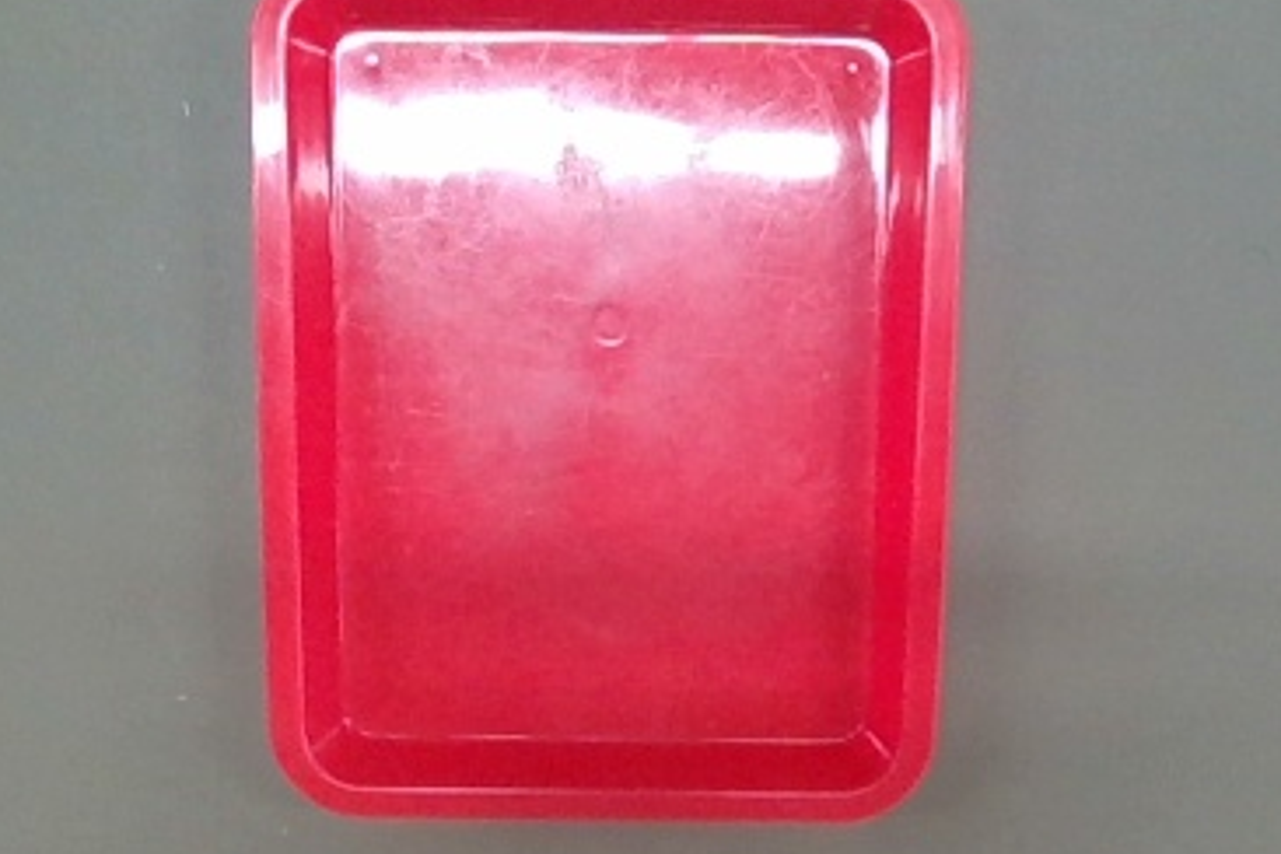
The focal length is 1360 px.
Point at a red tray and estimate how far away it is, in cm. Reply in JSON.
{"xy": [607, 218], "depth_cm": 53.5}
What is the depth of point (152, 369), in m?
0.543
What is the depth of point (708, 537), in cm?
55.5
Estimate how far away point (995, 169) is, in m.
0.534
